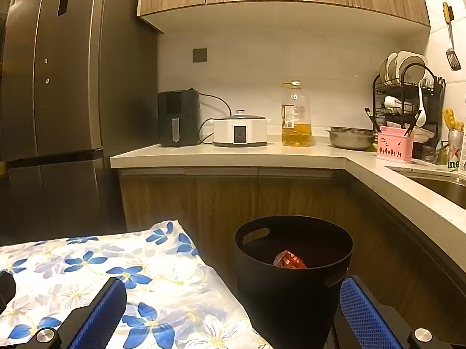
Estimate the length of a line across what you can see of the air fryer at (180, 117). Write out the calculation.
Physical span ≈ 22.3 cm
Edge pixels: (158, 118), (200, 117)
Span in the image = √((200 − 158)² + (118 − 117)²) = 42 px
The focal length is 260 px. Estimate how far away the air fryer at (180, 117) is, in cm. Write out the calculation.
Depth = focal length × physical span ÷ span in the image = 260 × 22.3 ÷ 42 = 138.0 cm
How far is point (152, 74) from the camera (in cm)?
136.5
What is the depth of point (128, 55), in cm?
106.8
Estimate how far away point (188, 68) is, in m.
1.419
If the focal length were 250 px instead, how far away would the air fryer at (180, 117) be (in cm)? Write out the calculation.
Depth = focal length × physical span ÷ span in the image = 250 × 22.3 ÷ 42 = 132.7 cm
